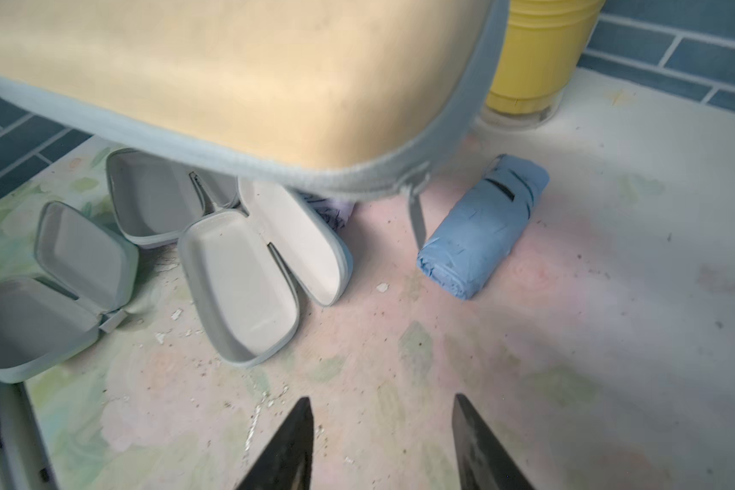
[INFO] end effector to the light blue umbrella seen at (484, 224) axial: 18.3 centimetres
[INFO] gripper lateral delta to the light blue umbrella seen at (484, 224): right 9.9 centimetres
